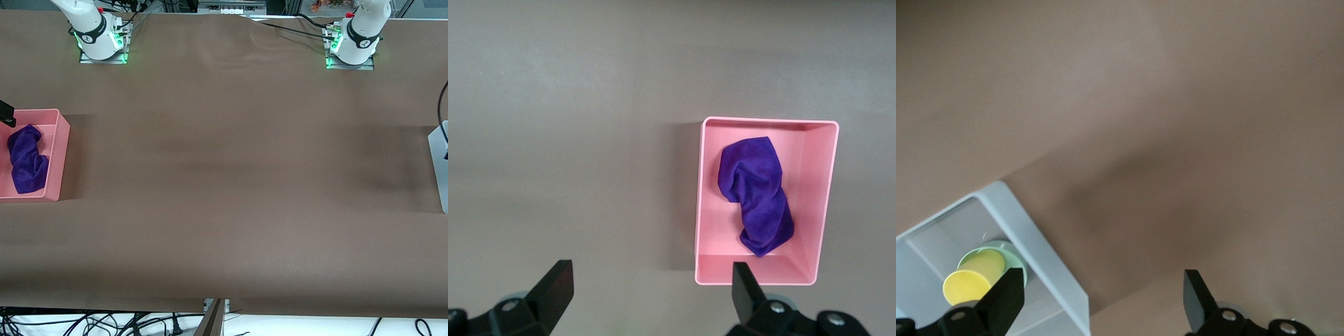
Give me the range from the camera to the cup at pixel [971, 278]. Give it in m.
0.399
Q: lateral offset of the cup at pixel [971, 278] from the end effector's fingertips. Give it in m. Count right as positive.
-0.213
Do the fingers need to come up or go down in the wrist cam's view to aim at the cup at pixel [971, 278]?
down
